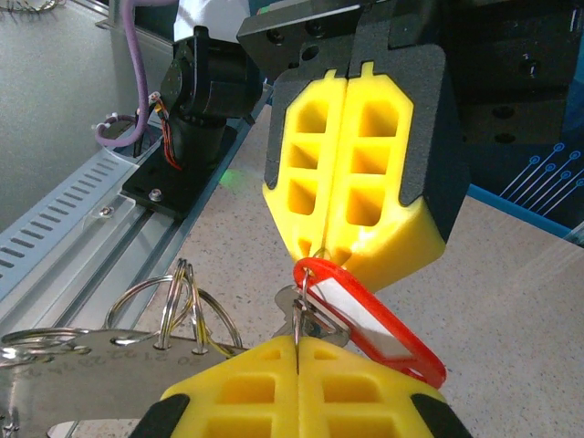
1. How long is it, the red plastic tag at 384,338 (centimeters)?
That's around 4.6 cm.
